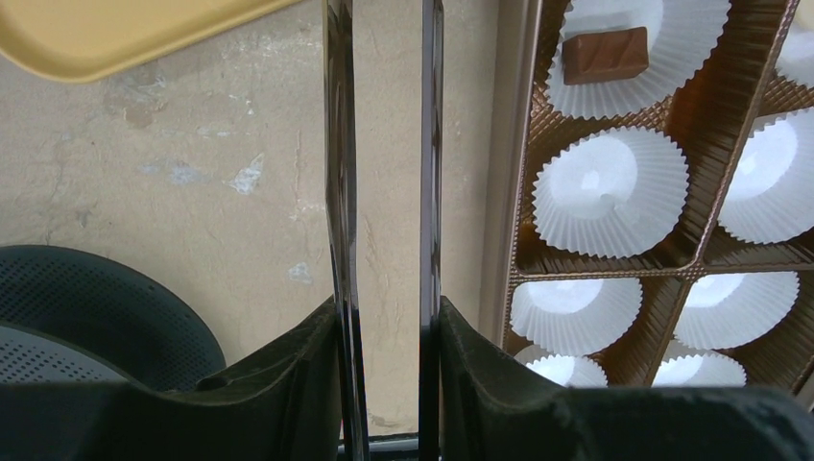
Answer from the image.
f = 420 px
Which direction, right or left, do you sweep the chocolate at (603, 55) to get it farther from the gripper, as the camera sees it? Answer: right
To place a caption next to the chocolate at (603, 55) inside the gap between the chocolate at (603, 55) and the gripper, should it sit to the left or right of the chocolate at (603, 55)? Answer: left
